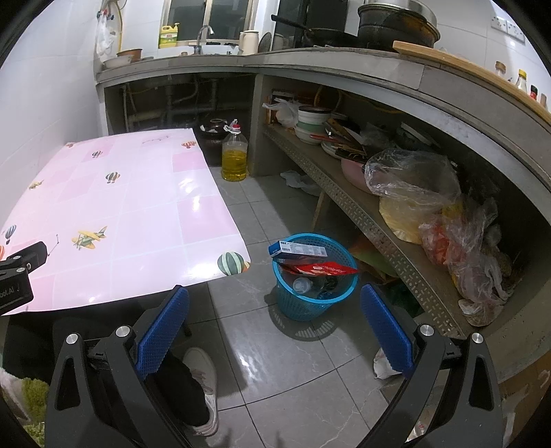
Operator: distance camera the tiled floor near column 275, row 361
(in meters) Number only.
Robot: 0.543
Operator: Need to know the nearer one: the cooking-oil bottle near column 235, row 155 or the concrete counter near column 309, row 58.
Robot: concrete counter
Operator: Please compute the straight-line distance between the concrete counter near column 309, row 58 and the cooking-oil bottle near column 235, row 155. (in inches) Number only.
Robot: 31.9
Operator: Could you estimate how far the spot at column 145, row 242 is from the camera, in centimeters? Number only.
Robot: 23.1
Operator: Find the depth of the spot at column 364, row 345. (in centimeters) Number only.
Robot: 60.1
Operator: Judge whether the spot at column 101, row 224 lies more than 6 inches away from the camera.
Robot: Yes
